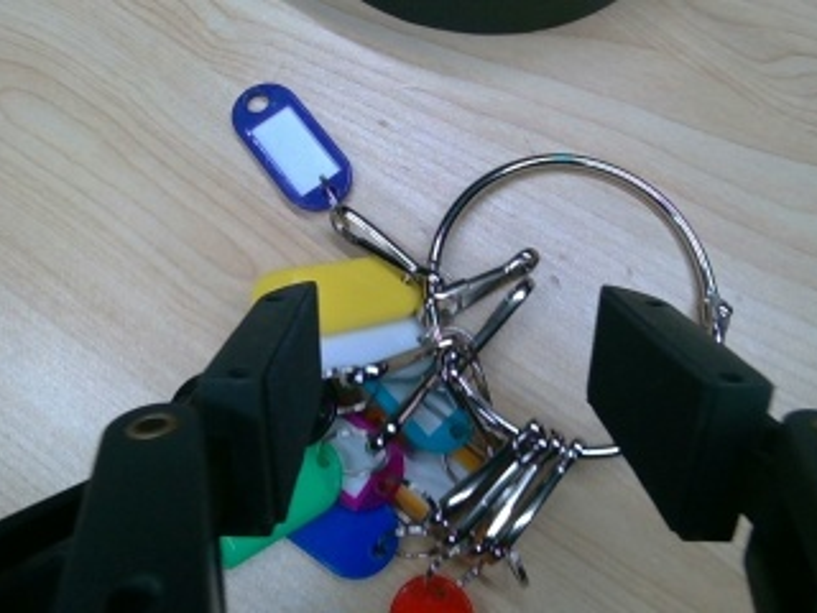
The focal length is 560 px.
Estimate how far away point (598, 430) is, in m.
0.15
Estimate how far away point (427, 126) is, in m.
0.17
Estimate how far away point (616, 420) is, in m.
0.10
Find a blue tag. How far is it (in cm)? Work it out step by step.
Location: (299, 157)
Edges: (265, 168), (318, 124)
Size in the image = sqrt((318 - 265)^2 + (168 - 124)^2) = 69 px
True size ≈ 2.1 cm
Depth = focal length * true size / size in the image = 560 * 2.1 / 69 = 17.0 cm
